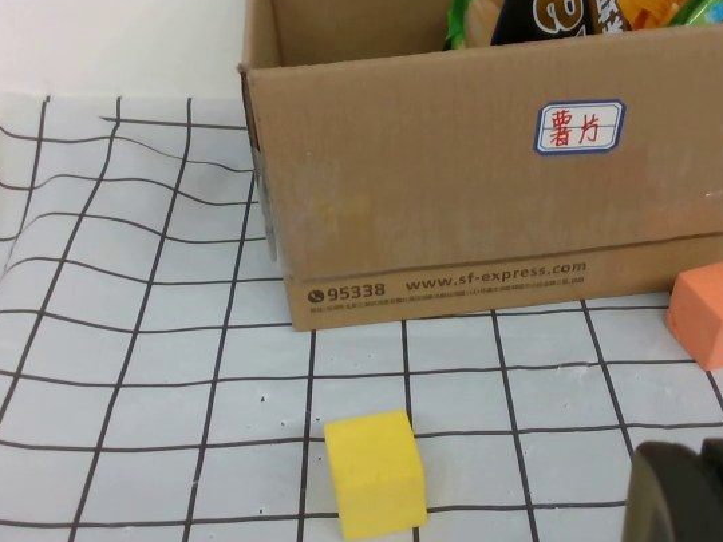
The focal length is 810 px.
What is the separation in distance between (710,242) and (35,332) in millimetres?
361

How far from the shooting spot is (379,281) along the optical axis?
41.4 cm

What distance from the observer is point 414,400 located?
391 mm

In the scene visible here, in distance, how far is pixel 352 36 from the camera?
21.31 inches

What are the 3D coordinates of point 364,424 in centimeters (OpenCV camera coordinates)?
(0.1, 6.5, 33.8)

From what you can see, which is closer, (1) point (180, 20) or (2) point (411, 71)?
(2) point (411, 71)

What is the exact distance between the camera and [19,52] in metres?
0.571

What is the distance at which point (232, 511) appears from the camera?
1.151 feet

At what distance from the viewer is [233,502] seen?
1.163ft

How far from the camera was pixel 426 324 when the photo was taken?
43.2 cm

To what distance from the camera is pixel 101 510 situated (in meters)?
0.357

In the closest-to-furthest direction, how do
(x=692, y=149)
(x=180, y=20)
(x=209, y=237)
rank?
(x=692, y=149), (x=209, y=237), (x=180, y=20)

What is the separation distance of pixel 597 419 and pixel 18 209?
1.250 ft

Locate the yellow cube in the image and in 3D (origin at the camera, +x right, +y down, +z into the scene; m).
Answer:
(375,473), at (0.006, 0.081, 0.319)

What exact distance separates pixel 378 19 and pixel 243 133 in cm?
12.7

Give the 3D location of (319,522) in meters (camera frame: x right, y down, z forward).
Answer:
(-0.018, 0.107, 0.342)

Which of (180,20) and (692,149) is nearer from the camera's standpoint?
(692,149)

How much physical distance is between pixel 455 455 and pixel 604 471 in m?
0.065
